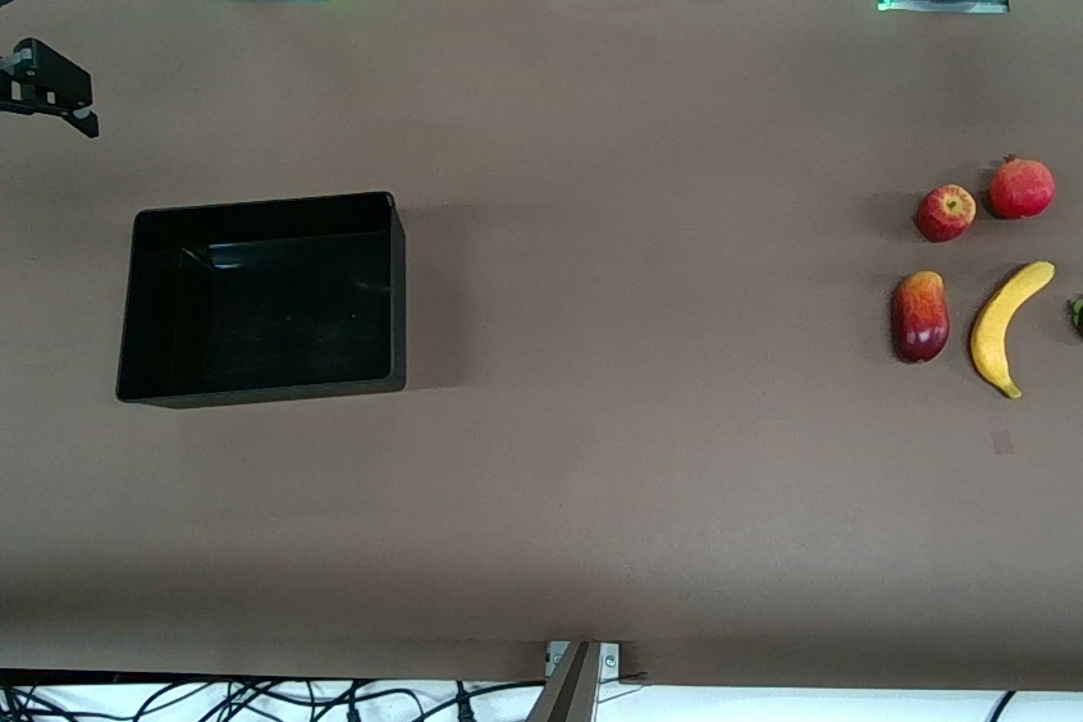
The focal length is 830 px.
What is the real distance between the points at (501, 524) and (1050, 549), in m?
0.663
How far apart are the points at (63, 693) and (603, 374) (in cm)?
72.6
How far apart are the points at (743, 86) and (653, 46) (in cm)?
14.3
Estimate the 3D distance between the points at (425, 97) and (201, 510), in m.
0.622
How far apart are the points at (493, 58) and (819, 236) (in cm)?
53.6
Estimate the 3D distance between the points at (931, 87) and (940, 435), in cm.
50.4
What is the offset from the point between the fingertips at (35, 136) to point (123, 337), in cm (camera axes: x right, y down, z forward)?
-9.3, 18.8, 29.4
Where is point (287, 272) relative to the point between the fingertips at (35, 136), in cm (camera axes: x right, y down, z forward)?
6.0, 10.9, 40.9
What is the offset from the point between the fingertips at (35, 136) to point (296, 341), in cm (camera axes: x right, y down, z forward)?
8.2, 19.9, 38.1
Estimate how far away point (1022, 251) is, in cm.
112.8
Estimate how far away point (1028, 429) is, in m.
1.050
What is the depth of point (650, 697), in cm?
95.1
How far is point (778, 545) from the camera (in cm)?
100.6
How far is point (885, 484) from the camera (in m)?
1.029
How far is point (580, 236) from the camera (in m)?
1.137
